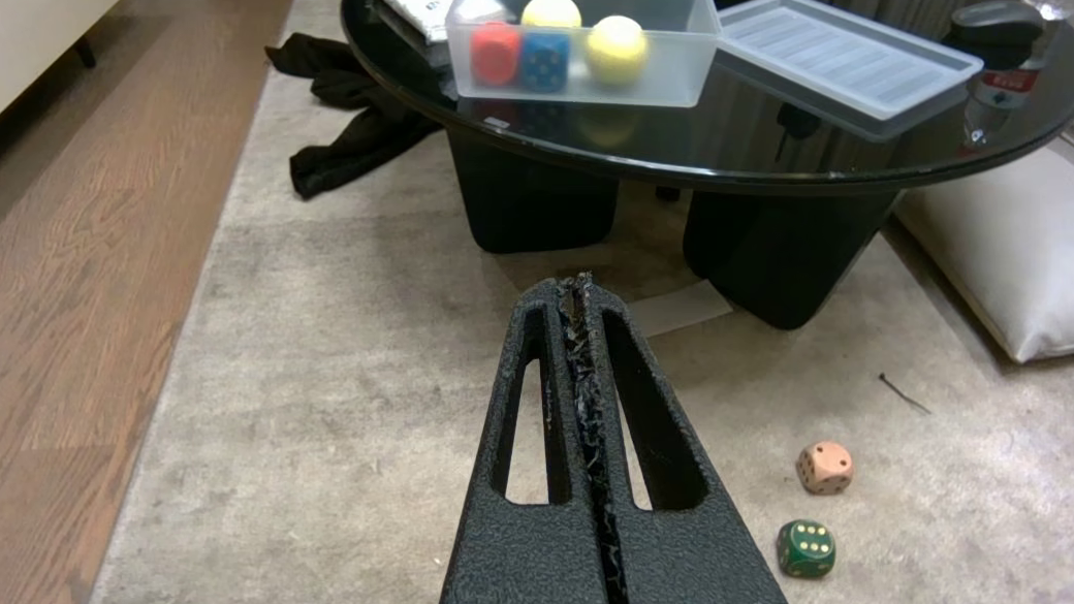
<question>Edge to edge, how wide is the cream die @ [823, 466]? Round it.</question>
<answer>about 6 centimetres</answer>
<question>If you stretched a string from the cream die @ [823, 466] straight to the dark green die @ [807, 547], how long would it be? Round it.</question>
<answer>about 12 centimetres</answer>
